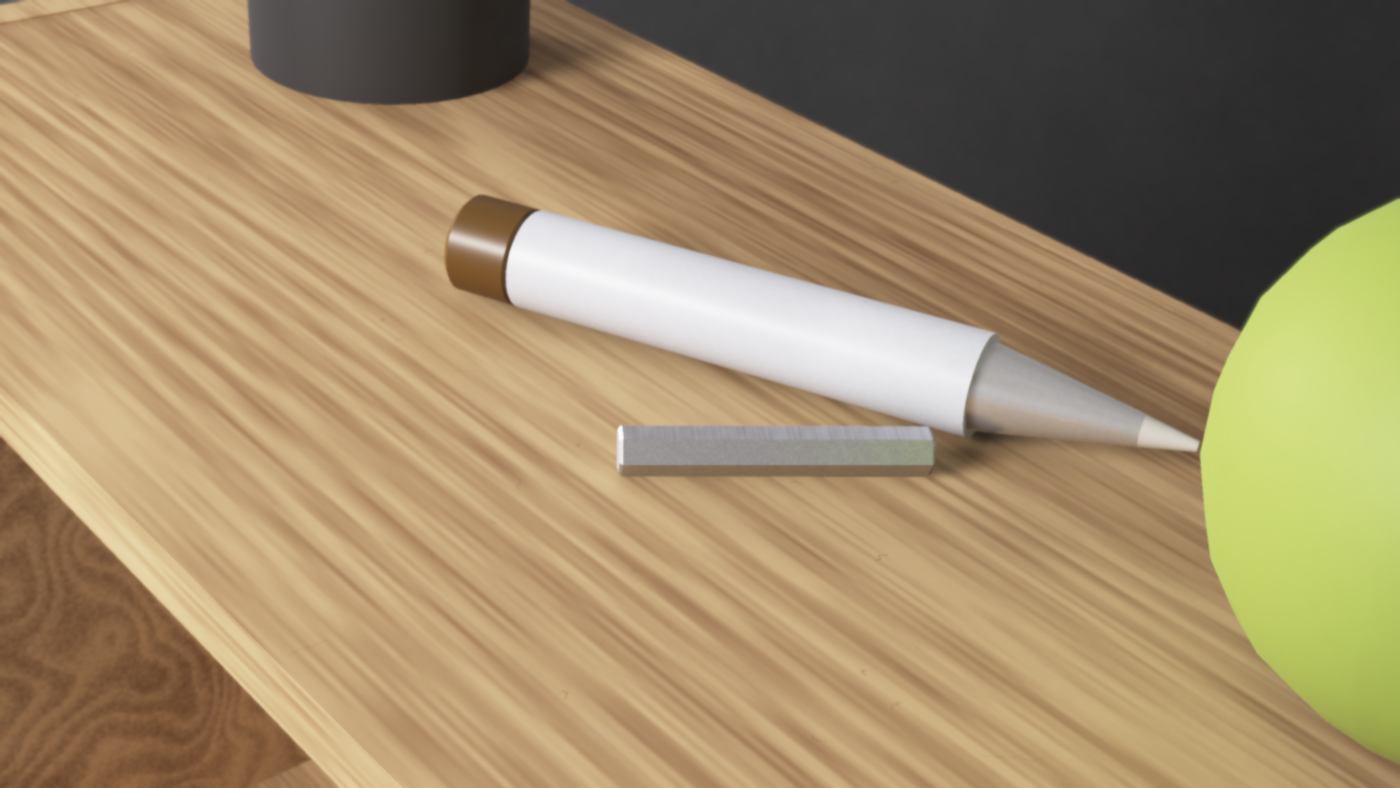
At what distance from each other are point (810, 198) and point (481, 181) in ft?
0.206

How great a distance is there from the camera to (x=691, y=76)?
43.0 centimetres

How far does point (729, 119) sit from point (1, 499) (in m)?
0.208

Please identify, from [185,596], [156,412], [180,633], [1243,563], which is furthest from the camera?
[180,633]

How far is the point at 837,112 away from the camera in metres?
0.930

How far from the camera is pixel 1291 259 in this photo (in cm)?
85.5

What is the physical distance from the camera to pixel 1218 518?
0.236 m

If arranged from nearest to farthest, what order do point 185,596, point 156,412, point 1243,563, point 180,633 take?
point 1243,563, point 185,596, point 156,412, point 180,633

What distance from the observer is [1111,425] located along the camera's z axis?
29.3 centimetres

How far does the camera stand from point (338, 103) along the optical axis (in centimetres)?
40.5

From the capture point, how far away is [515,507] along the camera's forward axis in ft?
0.926

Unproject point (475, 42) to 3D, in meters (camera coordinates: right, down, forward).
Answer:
(-0.046, -0.072, 0.408)

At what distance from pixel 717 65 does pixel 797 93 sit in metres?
0.043

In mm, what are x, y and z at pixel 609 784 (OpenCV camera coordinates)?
(-11, 46, 233)

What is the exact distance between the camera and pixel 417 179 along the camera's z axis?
0.376m

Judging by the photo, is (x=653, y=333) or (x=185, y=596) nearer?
(x=185, y=596)

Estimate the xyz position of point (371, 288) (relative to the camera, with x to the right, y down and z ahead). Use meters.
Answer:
(-0.056, -0.018, 0.337)

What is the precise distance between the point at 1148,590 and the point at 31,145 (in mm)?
229

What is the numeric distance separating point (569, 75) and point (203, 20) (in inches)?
3.35

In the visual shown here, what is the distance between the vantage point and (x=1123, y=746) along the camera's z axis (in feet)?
0.803

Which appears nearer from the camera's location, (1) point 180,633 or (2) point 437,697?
(2) point 437,697

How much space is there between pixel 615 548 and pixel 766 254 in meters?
0.097

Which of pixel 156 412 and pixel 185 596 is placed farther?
pixel 156 412
